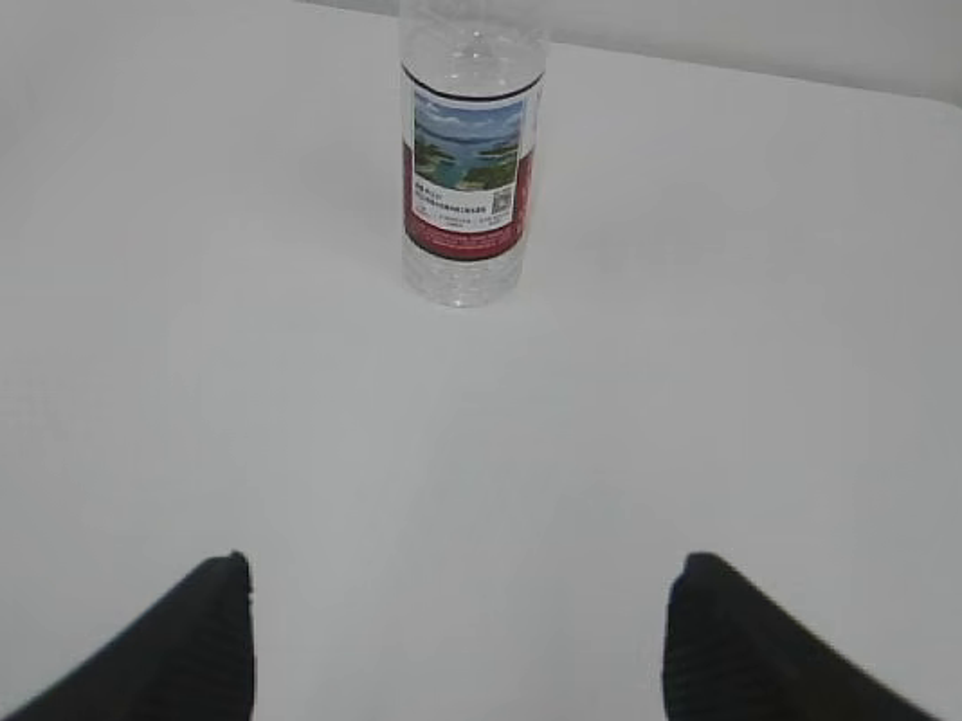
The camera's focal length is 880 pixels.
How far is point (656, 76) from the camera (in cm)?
59.5
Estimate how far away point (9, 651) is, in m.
0.334
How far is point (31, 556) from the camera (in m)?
0.359
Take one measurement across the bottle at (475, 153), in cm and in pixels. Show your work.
Real size ≈ 5.9 cm
Opposite edges: (404, 153), (534, 153)
Apparent size = 534 - 404 = 130 px
